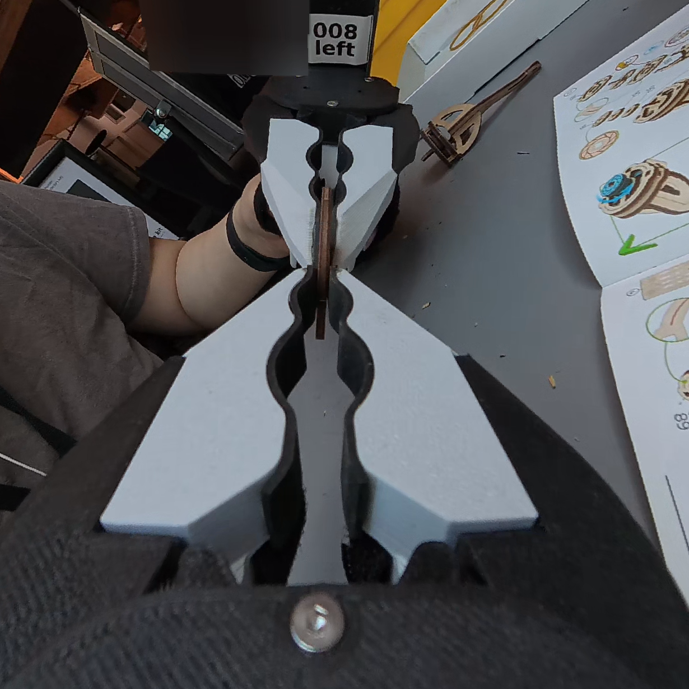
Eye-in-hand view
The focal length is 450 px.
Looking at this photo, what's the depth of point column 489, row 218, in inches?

9.3 in

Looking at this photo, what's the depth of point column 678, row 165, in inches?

5.7 in

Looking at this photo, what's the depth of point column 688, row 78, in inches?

6.4 in

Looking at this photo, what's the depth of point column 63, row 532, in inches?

2.5 in

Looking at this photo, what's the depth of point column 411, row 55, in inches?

18.5 in

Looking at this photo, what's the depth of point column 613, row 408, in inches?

5.4 in

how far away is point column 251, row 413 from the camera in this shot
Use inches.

3.3 in

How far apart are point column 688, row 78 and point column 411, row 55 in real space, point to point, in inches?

15.0 in

